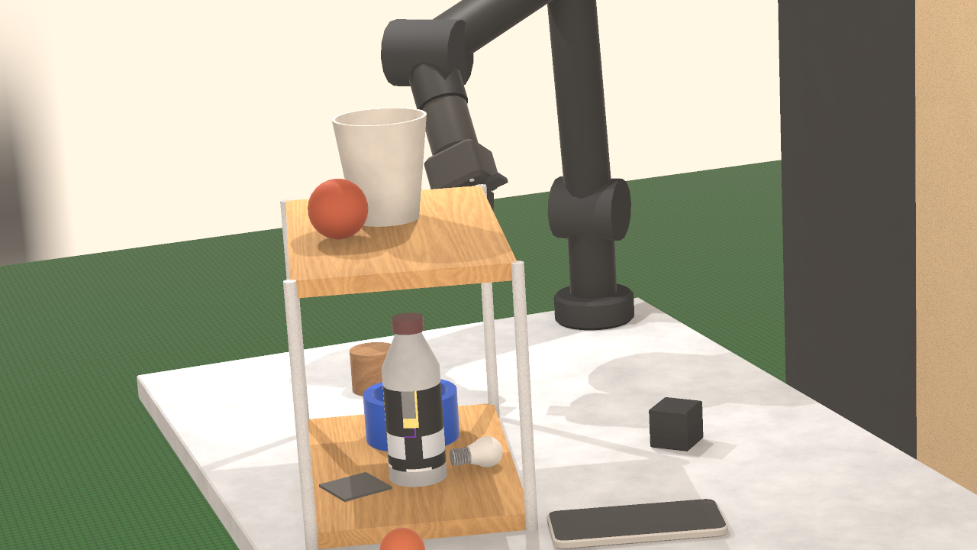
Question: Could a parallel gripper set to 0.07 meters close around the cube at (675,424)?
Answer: yep

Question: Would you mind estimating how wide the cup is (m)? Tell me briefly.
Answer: Just about 0.08 meters.

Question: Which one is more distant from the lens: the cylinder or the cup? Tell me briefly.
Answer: Probably the cylinder.

